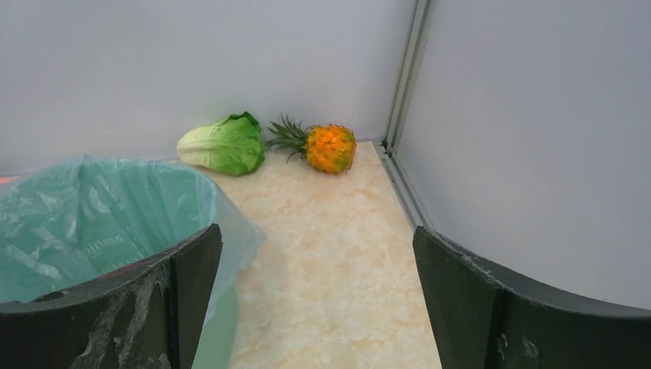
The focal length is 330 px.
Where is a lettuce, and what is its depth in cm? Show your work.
Pixel: (223, 146)
Endpoints: (180, 157), (261, 139)
Apparent span = √((261 − 180)² + (157 − 139)²) = 83 px
True span ≈ 17.1 cm
Distance = focal length × true span / apparent span = 330 × 17.1 / 83 = 68.0 cm
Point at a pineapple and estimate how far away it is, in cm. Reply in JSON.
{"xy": [324, 144], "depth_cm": 66.7}
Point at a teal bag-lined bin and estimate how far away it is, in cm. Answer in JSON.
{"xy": [96, 213], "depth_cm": 37.4}
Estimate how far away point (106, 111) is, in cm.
64.3
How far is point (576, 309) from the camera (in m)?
0.06
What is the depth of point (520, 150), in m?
0.46
